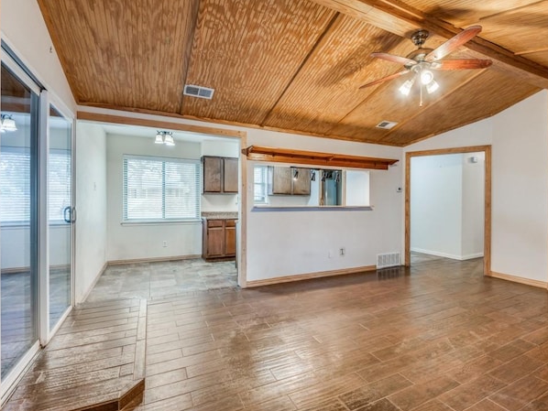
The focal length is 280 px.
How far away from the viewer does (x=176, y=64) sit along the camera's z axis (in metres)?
3.00

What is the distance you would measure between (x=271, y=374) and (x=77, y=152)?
3297mm

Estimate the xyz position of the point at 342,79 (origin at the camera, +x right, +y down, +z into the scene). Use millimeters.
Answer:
(855, -1581, 3453)

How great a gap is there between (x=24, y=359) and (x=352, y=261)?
176 inches

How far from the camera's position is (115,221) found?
19.2ft

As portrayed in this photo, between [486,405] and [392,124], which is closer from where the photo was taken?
[486,405]

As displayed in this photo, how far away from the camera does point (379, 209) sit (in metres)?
5.37

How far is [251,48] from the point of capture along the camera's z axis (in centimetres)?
286

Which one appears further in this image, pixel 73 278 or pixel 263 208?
pixel 263 208

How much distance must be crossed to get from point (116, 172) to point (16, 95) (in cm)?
406

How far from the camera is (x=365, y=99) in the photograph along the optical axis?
395 cm

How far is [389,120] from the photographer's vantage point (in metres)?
4.63

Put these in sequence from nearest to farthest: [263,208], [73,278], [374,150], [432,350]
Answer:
[432,350], [73,278], [263,208], [374,150]

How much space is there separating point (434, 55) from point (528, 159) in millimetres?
3348

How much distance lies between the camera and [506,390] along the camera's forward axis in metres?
1.91

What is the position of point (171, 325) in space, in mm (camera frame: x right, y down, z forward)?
(-1075, 1263, 2965)

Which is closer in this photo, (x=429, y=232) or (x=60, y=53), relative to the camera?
(x=60, y=53)

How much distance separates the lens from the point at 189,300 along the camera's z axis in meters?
3.69

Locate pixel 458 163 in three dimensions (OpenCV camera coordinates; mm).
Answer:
(4116, -942, 6115)

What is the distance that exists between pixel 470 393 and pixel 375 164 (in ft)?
12.7

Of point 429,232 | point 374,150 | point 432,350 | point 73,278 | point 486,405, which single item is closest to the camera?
point 486,405

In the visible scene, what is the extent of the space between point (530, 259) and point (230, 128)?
16.8 feet

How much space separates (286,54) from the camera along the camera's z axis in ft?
9.81
